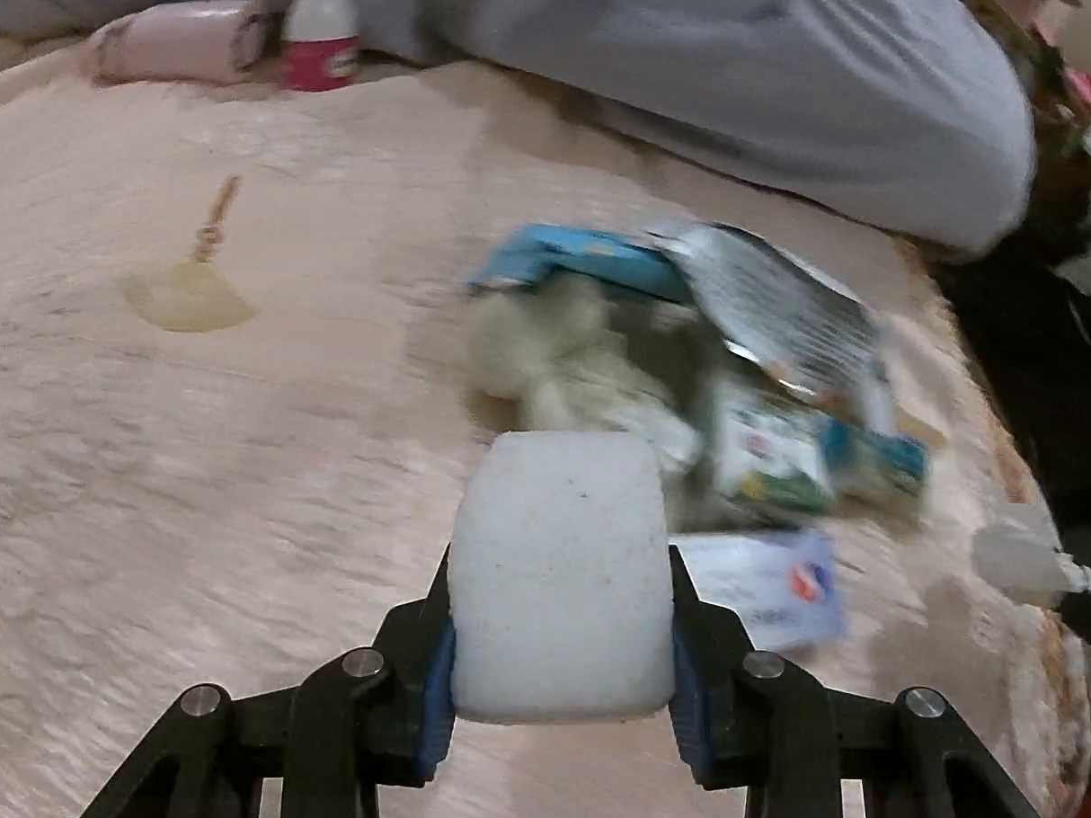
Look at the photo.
<question>Reading the picture as a north-up map, is the pale tassel near 188,288 further north than the pink label near 321,66?
(A) no (B) yes</question>
<answer>(A)</answer>
<question>If a visual-servo error is the white foam block near 561,575's pixel position minus the pink label near 321,66's, does the x part of that error point left or right?
(A) left (B) right</question>
<answer>(B)</answer>
<question>To tow the pale tassel near 188,288 closer to the centre of the photo, which side of it should the rope be tied to, left or right?
(A) left (B) right</question>
<answer>(B)</answer>
<question>A pointer held at the white foam block near 561,575 should indicate the pale tassel near 188,288. Which way in the image does it aim horizontally, right or left?
(A) right (B) left</question>
<answer>(B)</answer>
